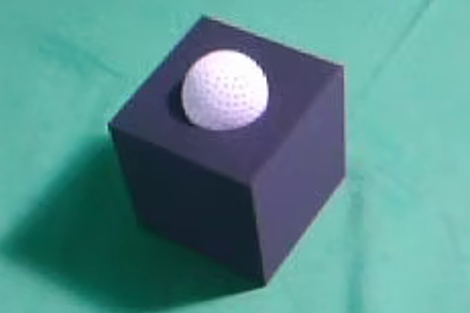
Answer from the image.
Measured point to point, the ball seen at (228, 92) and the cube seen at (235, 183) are 4.3 cm apart.
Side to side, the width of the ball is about 3.9 cm.
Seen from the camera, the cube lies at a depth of 43.9 cm.
